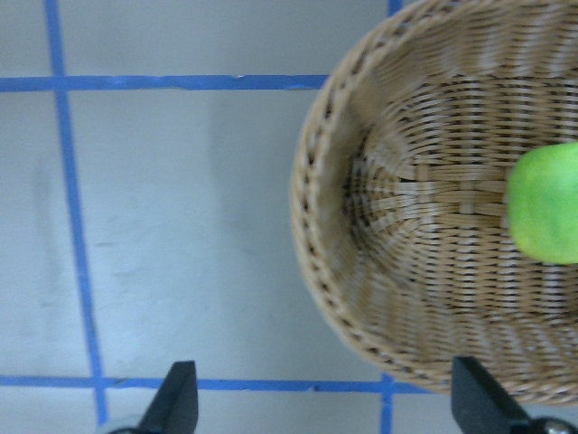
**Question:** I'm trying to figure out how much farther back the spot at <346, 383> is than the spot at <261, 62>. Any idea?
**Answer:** around 0.048 m

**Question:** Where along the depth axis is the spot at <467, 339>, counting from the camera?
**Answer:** around 0.284 m

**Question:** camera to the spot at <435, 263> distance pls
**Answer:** around 0.303 m

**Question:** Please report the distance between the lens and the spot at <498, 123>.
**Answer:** around 0.285 m

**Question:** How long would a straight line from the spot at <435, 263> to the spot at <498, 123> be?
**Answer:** around 0.106 m

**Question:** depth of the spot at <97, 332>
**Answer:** around 0.334 m

